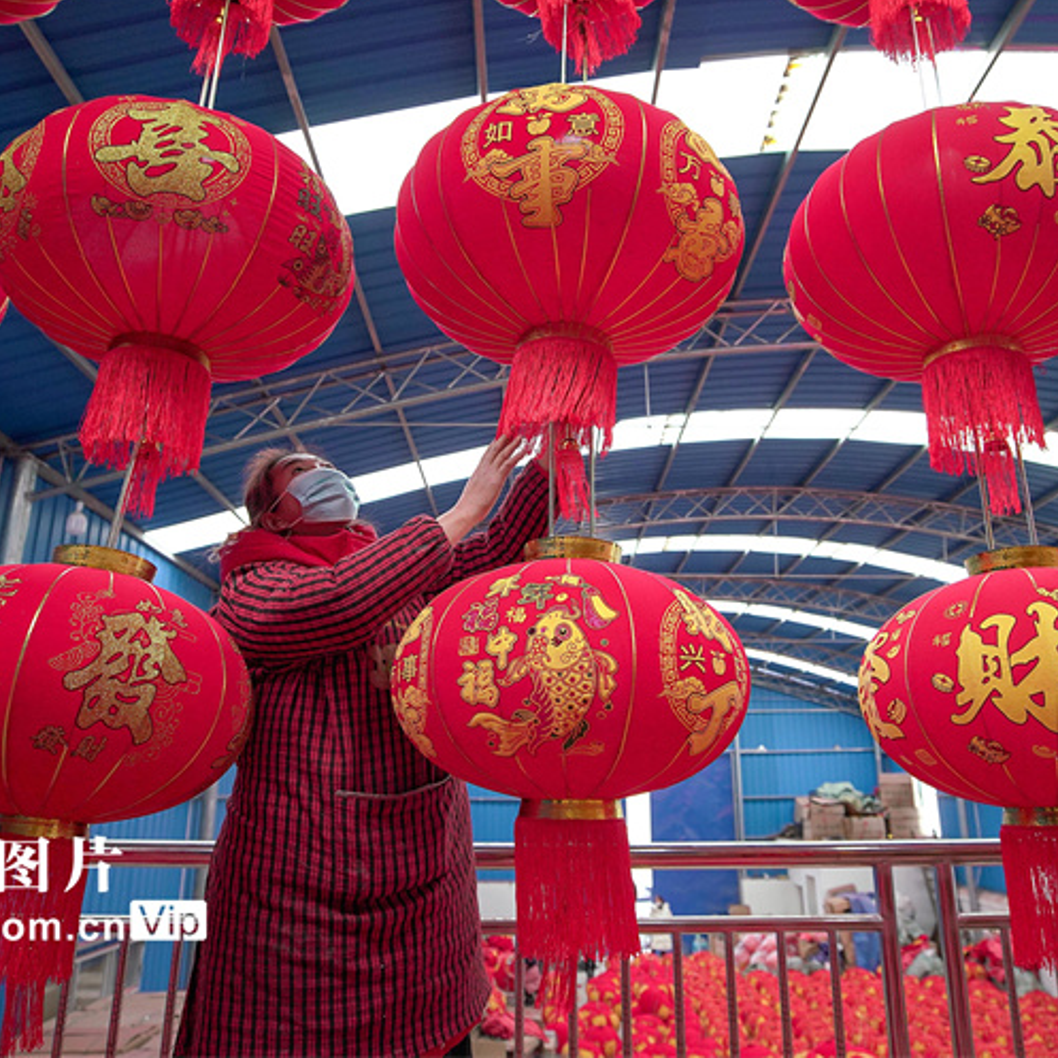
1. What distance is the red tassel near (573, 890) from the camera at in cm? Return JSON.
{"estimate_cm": 164}
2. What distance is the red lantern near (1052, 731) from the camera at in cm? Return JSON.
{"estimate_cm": 162}
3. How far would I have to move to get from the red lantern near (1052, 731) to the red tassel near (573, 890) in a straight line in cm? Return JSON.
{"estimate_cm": 76}
